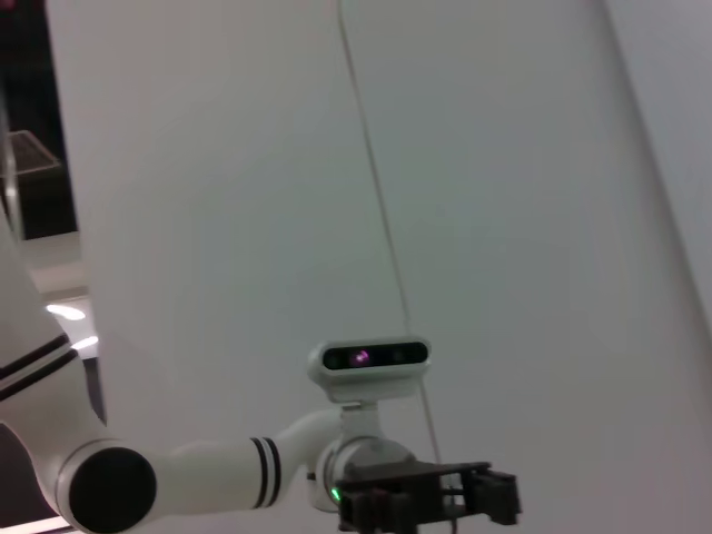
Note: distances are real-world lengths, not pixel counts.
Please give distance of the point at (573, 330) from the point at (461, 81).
Approximately 0.385 metres.
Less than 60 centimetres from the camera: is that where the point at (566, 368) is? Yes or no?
no
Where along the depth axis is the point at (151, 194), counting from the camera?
Roughly 0.962 metres.
